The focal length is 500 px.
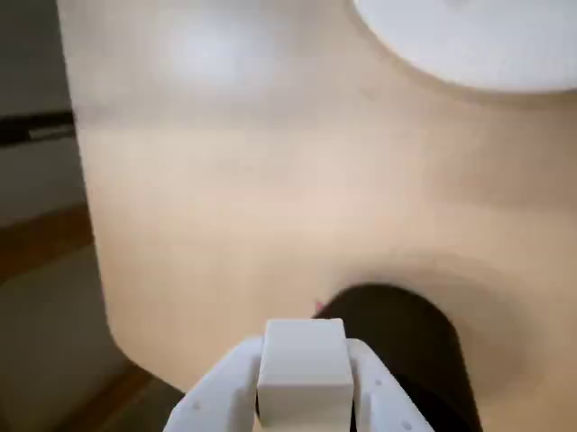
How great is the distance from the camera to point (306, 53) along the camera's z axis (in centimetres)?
26.9

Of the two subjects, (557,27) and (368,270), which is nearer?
(557,27)

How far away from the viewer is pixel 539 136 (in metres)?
0.222

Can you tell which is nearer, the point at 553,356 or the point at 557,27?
the point at 557,27

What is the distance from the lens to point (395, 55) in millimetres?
241

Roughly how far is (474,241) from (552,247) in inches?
1.80

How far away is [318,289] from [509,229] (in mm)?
142

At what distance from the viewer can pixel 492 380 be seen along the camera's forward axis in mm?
296

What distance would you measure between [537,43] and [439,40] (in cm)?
5.1

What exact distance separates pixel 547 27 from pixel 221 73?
0.206 metres

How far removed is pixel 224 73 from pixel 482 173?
0.173 meters

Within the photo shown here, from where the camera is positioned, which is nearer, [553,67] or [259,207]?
[553,67]

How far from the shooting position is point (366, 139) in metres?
0.273

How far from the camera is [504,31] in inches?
8.17

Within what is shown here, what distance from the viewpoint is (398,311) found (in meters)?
0.266

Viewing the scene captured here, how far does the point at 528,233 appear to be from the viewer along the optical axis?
0.804ft

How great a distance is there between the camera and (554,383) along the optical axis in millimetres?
274

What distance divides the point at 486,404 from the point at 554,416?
2.11 inches

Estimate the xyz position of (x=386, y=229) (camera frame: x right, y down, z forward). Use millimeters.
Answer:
(36, 10, 290)

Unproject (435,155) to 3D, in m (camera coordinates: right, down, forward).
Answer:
(0.058, -0.031, 0.256)

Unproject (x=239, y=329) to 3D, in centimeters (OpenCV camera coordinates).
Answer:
(-7.2, 9.9, 40.5)
